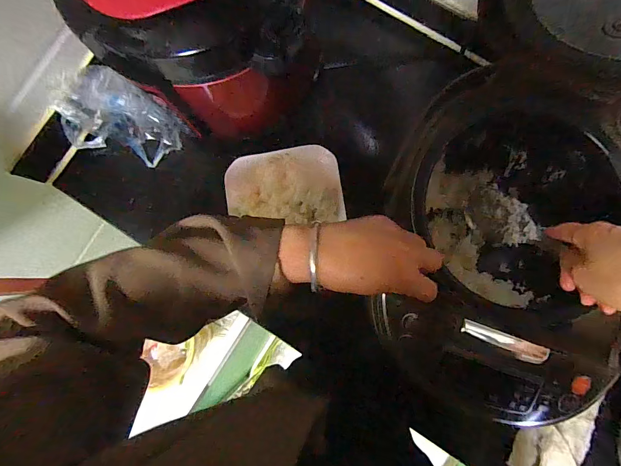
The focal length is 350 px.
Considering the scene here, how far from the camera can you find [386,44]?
2.157ft

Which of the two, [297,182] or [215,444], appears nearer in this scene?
[215,444]

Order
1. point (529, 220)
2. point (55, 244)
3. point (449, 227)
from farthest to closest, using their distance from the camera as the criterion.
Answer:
point (55, 244) → point (449, 227) → point (529, 220)

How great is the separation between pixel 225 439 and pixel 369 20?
2.220 feet

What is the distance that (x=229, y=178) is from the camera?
0.55 meters

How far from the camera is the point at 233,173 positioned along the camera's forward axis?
1.815 feet

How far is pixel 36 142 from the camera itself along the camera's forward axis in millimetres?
576

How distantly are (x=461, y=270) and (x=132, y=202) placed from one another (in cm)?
53.8

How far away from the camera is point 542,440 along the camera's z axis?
1.569 ft

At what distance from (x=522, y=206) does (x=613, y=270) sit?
0.14 metres

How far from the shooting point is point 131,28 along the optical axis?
1.296ft

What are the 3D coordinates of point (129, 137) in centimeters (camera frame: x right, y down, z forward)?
(-28.8, -15.3, 58.3)

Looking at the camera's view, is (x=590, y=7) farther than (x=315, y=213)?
No

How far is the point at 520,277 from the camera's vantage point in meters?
0.46

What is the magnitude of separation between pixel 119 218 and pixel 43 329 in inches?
16.73

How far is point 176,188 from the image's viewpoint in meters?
0.62

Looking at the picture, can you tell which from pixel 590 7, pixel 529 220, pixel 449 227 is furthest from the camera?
pixel 449 227

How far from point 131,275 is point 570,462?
59.7cm

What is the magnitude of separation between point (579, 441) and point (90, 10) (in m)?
0.80

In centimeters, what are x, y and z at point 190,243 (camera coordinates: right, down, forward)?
(-9.6, 0.8, 29.1)

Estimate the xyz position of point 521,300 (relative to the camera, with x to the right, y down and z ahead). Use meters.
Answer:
(0.263, 0.083, 0.419)

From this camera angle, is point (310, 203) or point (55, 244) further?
point (55, 244)

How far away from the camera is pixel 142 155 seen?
60.7 cm
